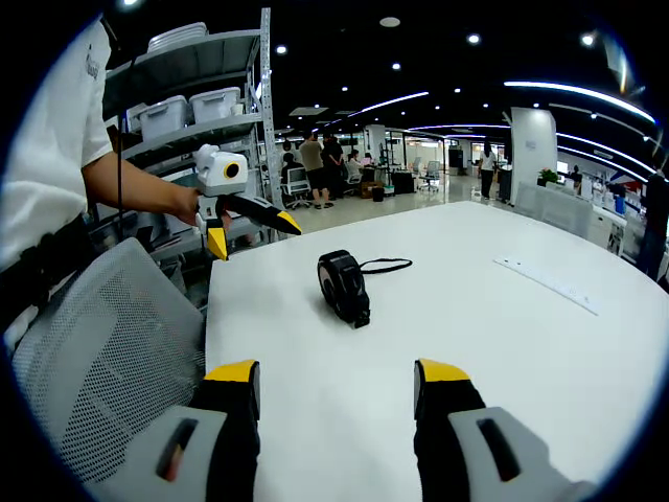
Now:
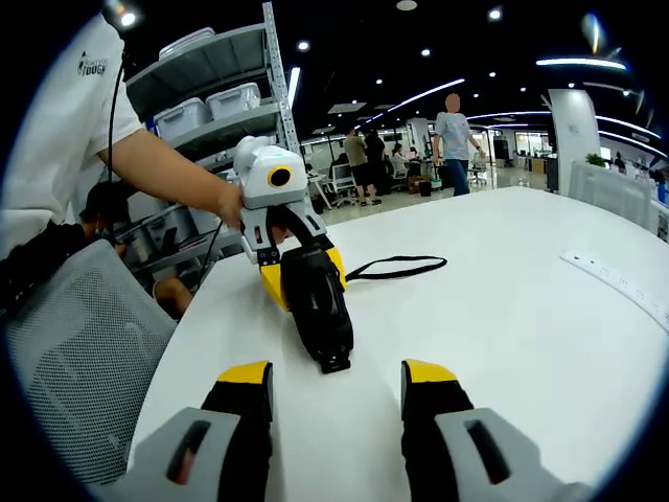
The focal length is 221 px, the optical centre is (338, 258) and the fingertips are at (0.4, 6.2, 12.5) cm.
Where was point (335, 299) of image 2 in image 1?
[361, 284]
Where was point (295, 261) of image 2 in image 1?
[336, 260]
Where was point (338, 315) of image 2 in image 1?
[363, 293]
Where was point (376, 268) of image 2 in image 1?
[368, 266]
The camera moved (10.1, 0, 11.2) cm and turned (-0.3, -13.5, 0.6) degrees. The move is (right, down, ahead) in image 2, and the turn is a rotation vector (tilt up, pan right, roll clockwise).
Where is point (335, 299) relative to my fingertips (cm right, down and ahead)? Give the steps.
In image 1: (361, 284)
Lens distortion: small
With the camera's turn undone = (361, 284) rotated by (0.3, 13.5, -0.6) degrees = (416, 284)
Shift in x = 416 − 335 = 81 px
Pixels from centre = 416 − 338 = 78 px
Depth = (focal length × move right − pixels from centre × move ahead) / shift = (221 × 10.1 − 78 × 11.2) / 81 = (2232.1 − 873.6) / 81 = 1358.5 / 81 = 16.8 cm
Right of the camera = (x − centre x) × depth / focal length = (335 − 338) × 16.8 / 221 = -0.2 cm
Down from the camera = (y − centre y) × depth / focal length = (299 − 258) × 16.8 / 221 = 3.1 cm
Offset = (right, down, depth) − fingertips = (-0.2, 3.1, 16.8) − (0.4, 6.2, 12.5) = (-0.6, -3.1, 4.3) cm
Would closing now pinch that exact spot? no
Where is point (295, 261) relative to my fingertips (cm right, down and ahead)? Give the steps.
In image 1: (336, 260)
Lens distortion: small
With the camera's turn undone = (336, 260) rotated by (0.3, 13.5, -0.6) degrees = (389, 259)
Shift in x = 389 − 295 = 94 px
Pixels from centre = 389 − 338 = 51 px
Depth = (focal length × move right − pixels from centre × move ahead) / shift = (221 × 10.1 − 51 × 11.2) / 94 = (2232.1 − 571.2) / 94 = 1660.9 / 94 = 17.7 cm
Right of the camera = (x − centre x) × depth / focal length = (295 − 338) × 17.7 / 221 = -3.4 cm
Down from the camera = (y − centre y) × depth / focal length = (261 − 258) × 17.7 / 221 = 0.2 cm
Offset = (right, down, depth) − fingertips = (-3.4, 0.2, 17.7) − (0.4, 6.2, 12.5) = (-3.8, -6.0, 5.2) cm
Would closing now pinch that exact spot? no
